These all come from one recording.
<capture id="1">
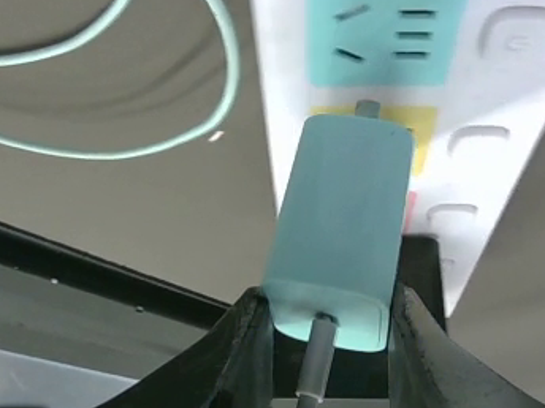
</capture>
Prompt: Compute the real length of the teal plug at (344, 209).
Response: Roughly 0.043 m

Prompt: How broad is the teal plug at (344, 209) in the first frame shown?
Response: Roughly 0.026 m

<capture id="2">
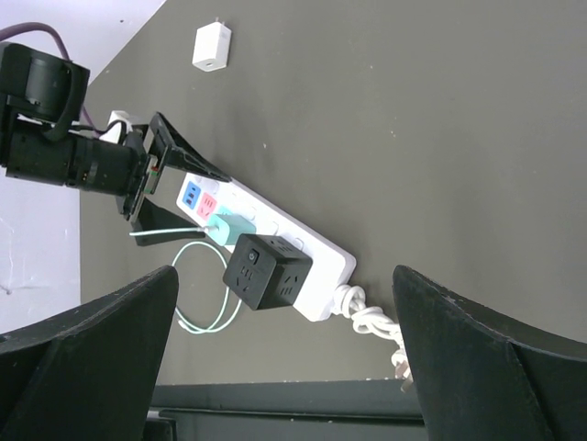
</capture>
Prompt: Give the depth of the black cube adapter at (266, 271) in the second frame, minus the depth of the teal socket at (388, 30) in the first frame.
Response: 0.207 m

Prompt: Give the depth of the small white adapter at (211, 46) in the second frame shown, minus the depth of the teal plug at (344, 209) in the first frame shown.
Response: 0.416 m

